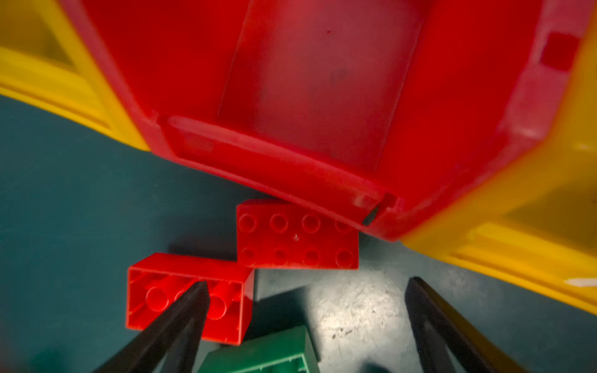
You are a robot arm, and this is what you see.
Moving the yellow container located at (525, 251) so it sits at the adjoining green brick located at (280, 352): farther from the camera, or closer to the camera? farther
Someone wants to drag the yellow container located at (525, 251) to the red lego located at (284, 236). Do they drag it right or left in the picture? left
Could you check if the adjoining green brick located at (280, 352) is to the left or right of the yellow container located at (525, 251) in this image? left
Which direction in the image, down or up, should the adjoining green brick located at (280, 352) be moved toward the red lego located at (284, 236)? up
